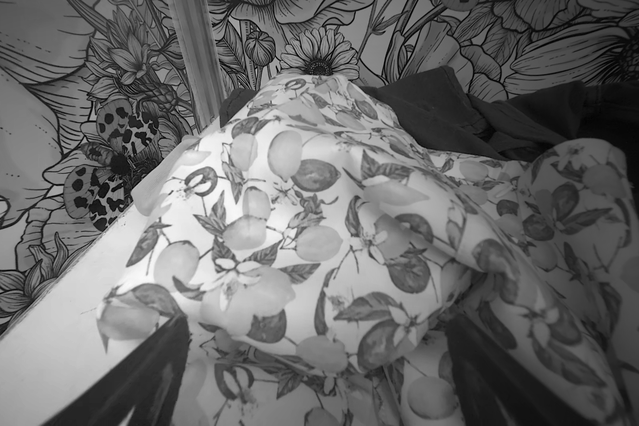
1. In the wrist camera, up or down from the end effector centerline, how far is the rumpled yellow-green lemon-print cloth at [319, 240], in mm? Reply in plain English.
It's 7 millimetres up.
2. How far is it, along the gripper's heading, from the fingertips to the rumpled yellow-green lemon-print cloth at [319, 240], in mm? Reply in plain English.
Approximately 41 millimetres.
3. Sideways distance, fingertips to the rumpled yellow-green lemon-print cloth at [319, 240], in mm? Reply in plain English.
That's 1 millimetre to the right.
